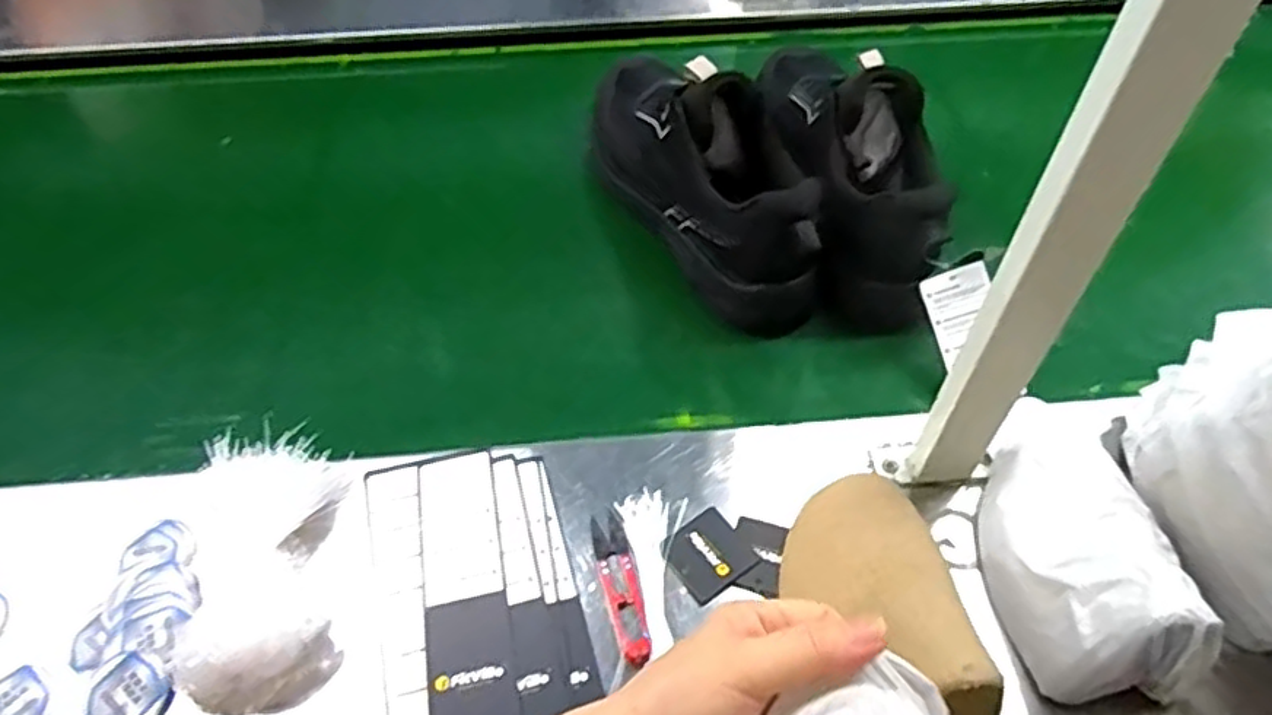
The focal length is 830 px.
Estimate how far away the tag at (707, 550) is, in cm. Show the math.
Edge pixels: (676, 576), (735, 529)
Physical size: about 4.9 cm
Size in the image = sqrt((735 - 676)^2 + (576 - 529)^2) = 75 px
Distance = focal length * physical size / size in the image = 830 * 4.9 / 75 = 54.2 cm
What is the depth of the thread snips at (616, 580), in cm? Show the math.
Edge pixels: (593, 515), (637, 669)
Physical size: about 10.3 cm
Size in the image = sqrt((637 - 593)^2 + (669 - 515)^2) = 160 px
Distance = focal length * physical size / size in the image = 830 * 10.3 / 160 = 53.4 cm
